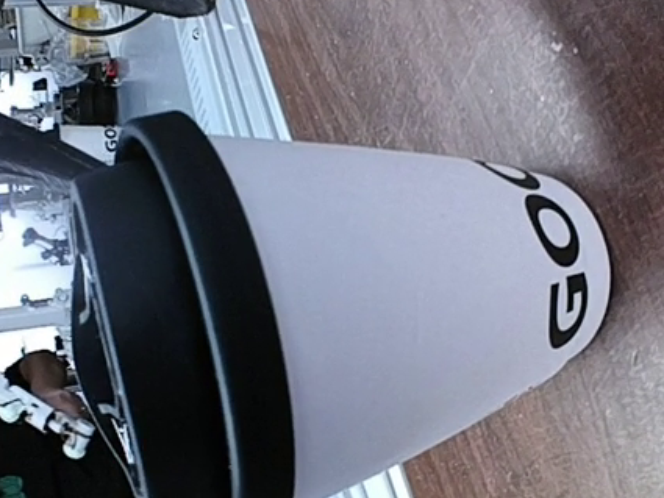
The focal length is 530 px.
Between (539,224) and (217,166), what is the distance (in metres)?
0.075

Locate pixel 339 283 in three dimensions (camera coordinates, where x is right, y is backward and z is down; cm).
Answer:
(0.1, -8.1, 0.5)

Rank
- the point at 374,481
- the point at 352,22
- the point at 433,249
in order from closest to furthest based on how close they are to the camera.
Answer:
the point at 433,249 < the point at 352,22 < the point at 374,481

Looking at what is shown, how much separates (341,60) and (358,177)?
154 mm

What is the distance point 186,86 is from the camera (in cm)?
43.7

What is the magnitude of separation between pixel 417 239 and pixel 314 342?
2.9 cm

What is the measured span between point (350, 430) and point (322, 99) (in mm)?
197

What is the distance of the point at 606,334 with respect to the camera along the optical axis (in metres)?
0.133

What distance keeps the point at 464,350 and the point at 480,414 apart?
23 mm

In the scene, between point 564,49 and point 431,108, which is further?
point 431,108

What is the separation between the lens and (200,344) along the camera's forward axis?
72mm

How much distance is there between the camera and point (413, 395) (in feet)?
0.288

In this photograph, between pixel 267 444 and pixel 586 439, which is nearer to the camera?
pixel 267 444

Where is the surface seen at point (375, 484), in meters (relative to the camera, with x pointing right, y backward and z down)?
(0.022, -0.250, 0.119)

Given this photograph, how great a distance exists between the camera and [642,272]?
0.122 m

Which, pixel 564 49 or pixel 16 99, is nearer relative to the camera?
pixel 564 49

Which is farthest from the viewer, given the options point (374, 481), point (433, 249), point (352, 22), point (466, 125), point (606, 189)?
point (374, 481)

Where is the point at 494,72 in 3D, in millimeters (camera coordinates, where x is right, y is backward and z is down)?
(52, -158, -56)

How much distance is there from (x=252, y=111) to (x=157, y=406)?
27.6 cm

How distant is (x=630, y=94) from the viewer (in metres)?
0.118

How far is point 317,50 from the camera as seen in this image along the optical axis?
9.76 inches

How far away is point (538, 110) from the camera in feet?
0.476

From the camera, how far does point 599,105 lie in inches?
5.01
